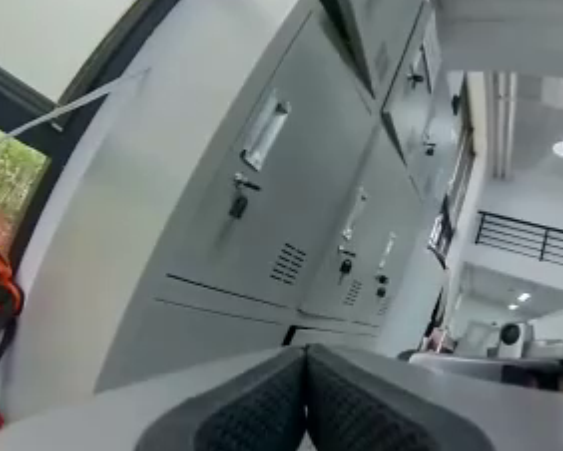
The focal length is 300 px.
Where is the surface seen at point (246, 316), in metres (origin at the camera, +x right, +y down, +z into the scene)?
(-0.054, 0.140, 0.454)

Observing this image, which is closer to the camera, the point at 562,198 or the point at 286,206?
the point at 286,206

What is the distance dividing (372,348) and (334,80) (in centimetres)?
85.4

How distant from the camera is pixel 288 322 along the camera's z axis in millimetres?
541

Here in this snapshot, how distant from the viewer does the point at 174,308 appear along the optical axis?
0.35m

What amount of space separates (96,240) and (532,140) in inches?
279.81

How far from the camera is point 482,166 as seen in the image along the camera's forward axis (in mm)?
5538

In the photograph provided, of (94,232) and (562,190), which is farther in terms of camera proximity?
(562,190)

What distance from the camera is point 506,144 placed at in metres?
5.09

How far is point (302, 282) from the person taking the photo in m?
0.54

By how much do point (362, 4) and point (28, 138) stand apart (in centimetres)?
88.8

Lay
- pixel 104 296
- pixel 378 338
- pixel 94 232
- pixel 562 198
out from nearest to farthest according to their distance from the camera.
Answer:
pixel 104 296 < pixel 94 232 < pixel 378 338 < pixel 562 198

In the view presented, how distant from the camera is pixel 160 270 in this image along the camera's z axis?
1.081 feet

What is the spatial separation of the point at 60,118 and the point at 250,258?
0.74 meters

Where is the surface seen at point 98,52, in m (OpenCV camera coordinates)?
(-0.577, -0.524, 0.779)

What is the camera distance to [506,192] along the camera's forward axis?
5.68 m

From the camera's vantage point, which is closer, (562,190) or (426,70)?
(426,70)

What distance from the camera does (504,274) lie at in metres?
5.49

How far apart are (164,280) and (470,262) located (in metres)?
7.09

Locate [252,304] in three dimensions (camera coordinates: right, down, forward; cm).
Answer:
(-4.5, 12.1, 45.7)

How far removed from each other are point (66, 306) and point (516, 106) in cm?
645.0

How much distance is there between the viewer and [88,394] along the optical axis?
11.79 inches

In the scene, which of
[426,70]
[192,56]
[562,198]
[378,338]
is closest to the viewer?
[192,56]
